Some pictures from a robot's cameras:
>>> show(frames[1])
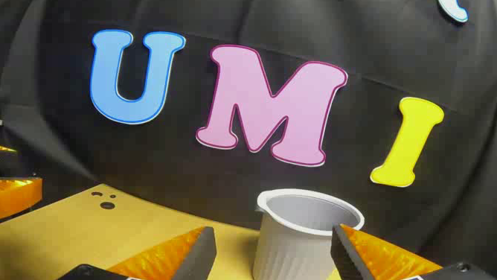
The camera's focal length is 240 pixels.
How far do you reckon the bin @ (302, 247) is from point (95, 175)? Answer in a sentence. It comes to 769 mm.
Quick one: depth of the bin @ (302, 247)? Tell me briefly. Depth: 369 mm.
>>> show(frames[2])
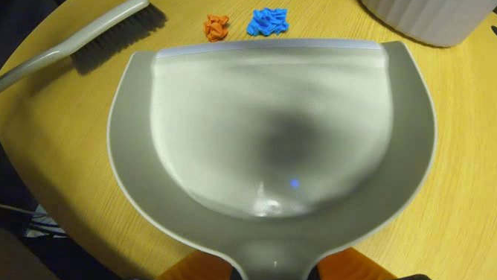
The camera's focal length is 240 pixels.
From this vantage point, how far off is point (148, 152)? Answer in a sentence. It's roughly 161 mm from the lens.
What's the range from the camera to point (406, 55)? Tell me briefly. Approximately 133 mm.
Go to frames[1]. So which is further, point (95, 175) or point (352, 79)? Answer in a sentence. I think point (95, 175).
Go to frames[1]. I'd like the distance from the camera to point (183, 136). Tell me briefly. 670 mm, roughly.
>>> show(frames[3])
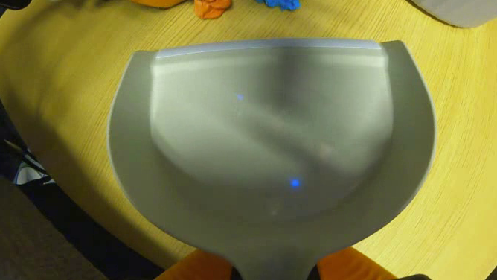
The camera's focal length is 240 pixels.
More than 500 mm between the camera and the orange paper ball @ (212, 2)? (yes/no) no
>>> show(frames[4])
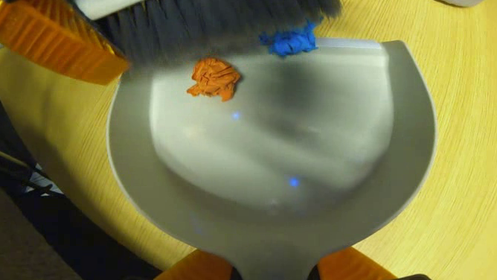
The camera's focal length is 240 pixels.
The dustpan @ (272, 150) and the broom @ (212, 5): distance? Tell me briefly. Estimated: 111 mm.
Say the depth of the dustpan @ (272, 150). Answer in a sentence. That's 163 mm.
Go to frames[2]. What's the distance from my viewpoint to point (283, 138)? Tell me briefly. Around 163 mm.
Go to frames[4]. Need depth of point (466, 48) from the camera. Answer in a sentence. Point (466, 48) sits about 151 mm away.
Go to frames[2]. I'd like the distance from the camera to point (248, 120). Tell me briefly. About 170 mm from the camera.
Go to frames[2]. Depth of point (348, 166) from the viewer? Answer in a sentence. The depth is 149 mm.
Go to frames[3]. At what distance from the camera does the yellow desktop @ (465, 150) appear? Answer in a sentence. That's 172 mm.
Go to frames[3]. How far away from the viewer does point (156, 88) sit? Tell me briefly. Looks like 180 mm.
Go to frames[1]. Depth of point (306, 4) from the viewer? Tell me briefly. Maybe 532 mm.
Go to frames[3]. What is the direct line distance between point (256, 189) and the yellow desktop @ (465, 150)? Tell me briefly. approx 221 mm
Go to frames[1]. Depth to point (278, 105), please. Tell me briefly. Looks like 603 mm.
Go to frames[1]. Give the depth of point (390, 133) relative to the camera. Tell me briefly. 586 mm or so.
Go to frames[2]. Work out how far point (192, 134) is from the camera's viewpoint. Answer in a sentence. It's 172 mm away.
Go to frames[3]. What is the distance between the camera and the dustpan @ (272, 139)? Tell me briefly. Estimated at 166 mm.
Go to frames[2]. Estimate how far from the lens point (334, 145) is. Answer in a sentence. It's about 155 mm away.
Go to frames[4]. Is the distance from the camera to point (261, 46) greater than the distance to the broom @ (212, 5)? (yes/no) yes
